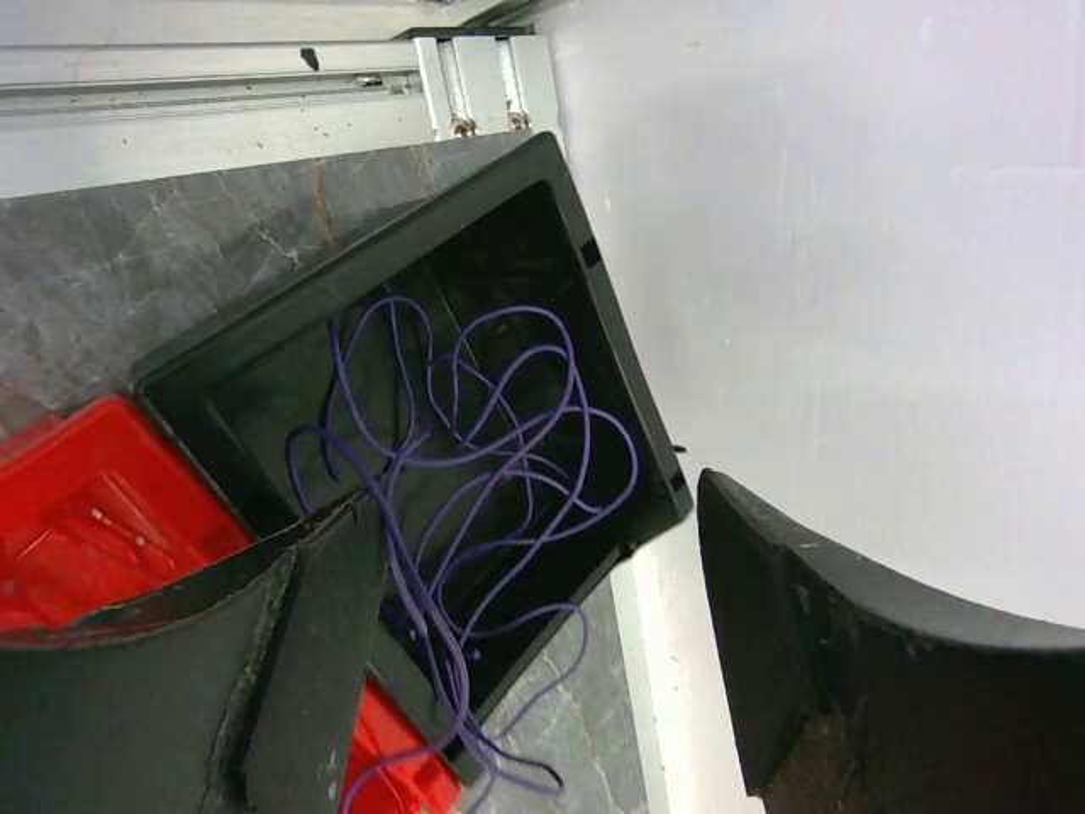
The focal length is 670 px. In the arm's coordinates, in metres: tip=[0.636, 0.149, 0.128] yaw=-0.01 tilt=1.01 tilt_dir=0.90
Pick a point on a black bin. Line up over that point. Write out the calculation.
Black bin: at (502, 238)
Where the gripper would land: (329, 438)
Gap right in the picture ≈ 0.036 m
Gap up in the picture ≈ 0.064 m
Picture right, in the arm's axes = (cos(yaw), sin(yaw)) = (cos(-0.01), sin(-0.01)) = (1.000, -0.010)
Picture up, in the arm's axes = (-sin(yaw), cos(yaw)) = (0.010, 1.000)
Move = gap right · picture right + gap up · picture up = 0.036 · (1.000, -0.010) + 0.064 · (0.010, 1.000) = (0.037, 0.064) m
Target = tip + move = (0.636, 0.149) + (0.037, 0.064) = (0.673, 0.213) m
Distance to move = √(0.037² + 0.064²) = 0.074 m
Lined up before moving (within 0.02 m)? 0.074 ≥ 0.02, so no
